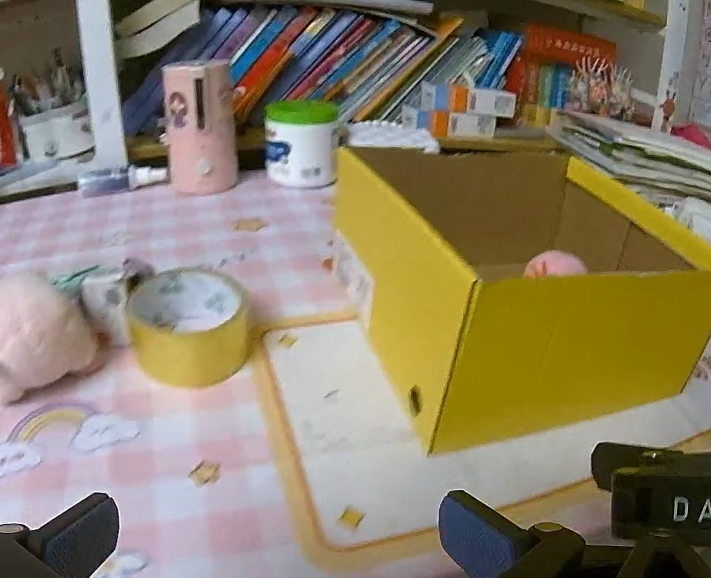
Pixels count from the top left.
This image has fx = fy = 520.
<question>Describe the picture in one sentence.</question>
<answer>A gripper is over a table with a pink checked cover, where an open yellow cardboard box, a roll of tape and a soft pink toy sit in front of a shelf of books.</answer>
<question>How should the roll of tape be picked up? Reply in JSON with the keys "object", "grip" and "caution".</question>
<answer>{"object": "roll of tape", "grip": "pinch the wall of the ring with one finger inside the hole and one outside", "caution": "avoid bumping the items next to it"}</answer>
<question>The pink cylinder near (201, 127) to the yellow cardboard box near (578, 345), how far? I need it in cm. Use a full sentence.</question>
<answer>The yellow cardboard box near (578, 345) lies at a distance from the pink cylinder near (201, 127) of about 47.1cm.</answer>
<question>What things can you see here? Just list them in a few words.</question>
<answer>Open box, tape roll, plush toy, jar, pink cylinder, books</answer>
<question>Where along the depth axis is the bookshelf near (348, 58), counting from the camera? I need it in cm. Use a full sentence.</question>
<answer>The bookshelf near (348, 58) lies at roughly 73.8cm from the camera.</answer>
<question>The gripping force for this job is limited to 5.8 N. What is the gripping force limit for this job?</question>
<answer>The gripping force limit is 5.8 N.</answer>
